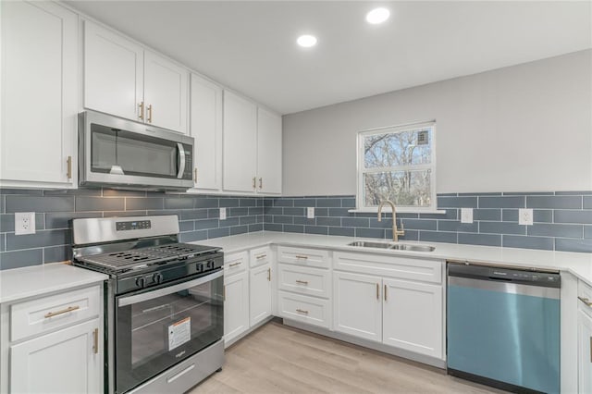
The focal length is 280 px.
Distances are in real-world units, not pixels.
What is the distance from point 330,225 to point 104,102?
7.87 ft

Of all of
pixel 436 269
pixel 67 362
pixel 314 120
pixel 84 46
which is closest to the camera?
pixel 67 362

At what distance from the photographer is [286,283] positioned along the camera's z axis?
2.81 meters

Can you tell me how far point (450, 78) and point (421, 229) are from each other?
4.72ft

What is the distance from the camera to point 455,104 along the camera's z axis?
255cm

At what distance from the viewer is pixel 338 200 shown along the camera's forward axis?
3209 mm

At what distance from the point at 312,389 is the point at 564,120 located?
9.12ft

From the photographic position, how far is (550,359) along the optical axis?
1739mm

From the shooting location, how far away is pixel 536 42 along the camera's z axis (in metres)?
1.97

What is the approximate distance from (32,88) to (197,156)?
3.61ft

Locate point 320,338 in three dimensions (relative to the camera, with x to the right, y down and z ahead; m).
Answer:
(0.23, 1.36, 2.64)

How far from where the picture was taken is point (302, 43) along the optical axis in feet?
6.54

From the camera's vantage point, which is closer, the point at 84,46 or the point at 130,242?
the point at 84,46

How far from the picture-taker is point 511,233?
231 centimetres

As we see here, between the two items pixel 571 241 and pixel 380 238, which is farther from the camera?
pixel 380 238

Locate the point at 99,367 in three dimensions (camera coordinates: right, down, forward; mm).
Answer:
(-1049, 911, 1476)

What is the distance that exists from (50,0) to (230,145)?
153 cm

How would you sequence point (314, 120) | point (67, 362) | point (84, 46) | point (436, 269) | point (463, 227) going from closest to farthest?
point (67, 362) < point (84, 46) < point (436, 269) < point (463, 227) < point (314, 120)

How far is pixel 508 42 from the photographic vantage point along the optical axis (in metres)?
1.97

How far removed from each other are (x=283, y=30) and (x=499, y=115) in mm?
1947

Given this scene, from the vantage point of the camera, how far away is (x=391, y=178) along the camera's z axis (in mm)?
2963

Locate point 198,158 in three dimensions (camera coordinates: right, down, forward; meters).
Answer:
(-0.85, -0.33, 2.41)
